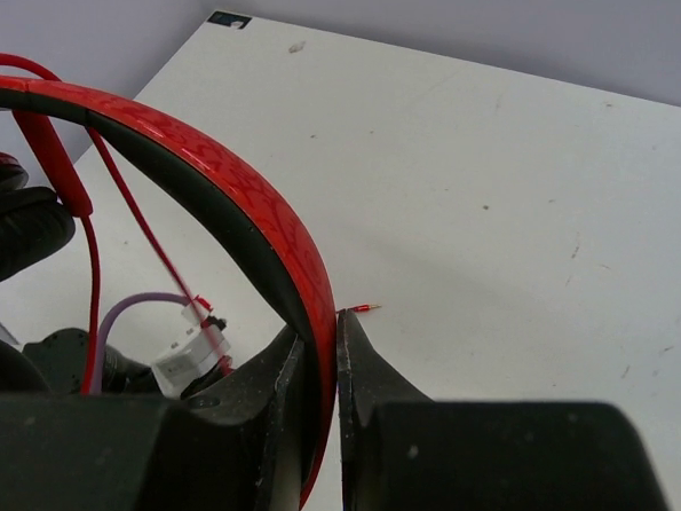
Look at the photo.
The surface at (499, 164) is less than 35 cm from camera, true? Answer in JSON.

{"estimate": false}

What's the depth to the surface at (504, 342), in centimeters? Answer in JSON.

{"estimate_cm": 46.0}

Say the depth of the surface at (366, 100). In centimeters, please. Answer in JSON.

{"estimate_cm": 68.5}

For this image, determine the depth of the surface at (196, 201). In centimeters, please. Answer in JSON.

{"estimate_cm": 11.0}

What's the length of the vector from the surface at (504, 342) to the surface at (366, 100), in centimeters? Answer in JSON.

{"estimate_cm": 41.6}

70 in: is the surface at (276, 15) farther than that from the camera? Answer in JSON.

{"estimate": false}

